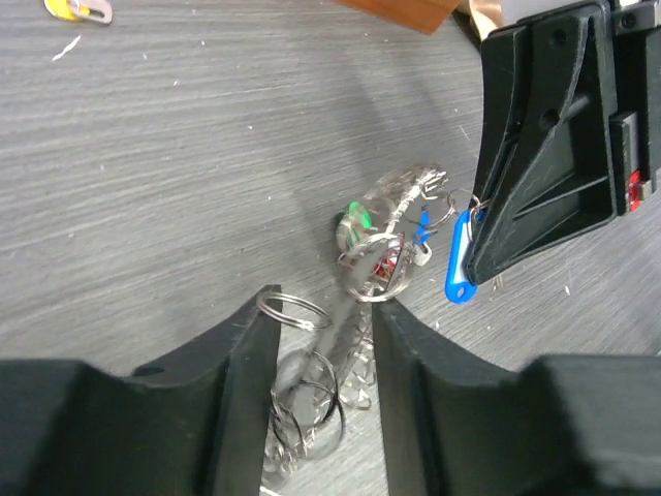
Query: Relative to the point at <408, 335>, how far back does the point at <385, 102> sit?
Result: ~25 centimetres
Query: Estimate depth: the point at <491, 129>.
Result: ~21 centimetres
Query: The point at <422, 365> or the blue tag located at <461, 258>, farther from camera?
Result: the blue tag located at <461, 258>
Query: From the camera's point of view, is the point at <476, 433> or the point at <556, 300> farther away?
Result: the point at <556, 300>
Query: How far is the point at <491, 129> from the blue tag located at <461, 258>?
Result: ~7 centimetres
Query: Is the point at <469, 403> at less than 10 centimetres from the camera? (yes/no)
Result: yes
